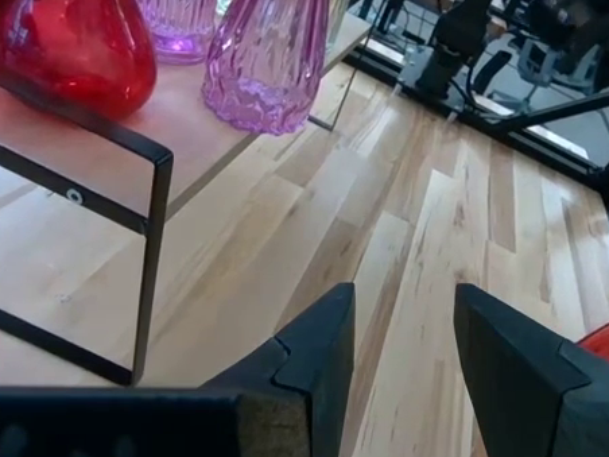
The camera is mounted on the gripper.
Splitting the picture with one vertical line so the red vase located at [69, 37] and the pink ribbed vase located at [264, 61] land on different sides, which side gets the red vase located at [69, 37]: right or left?

left

With x counting up from the image's left edge, would assigning the pink ribbed vase located at [264, 61]'s x to the red vase located at [69, 37] by mistake give an x that is too small or too large?

too large

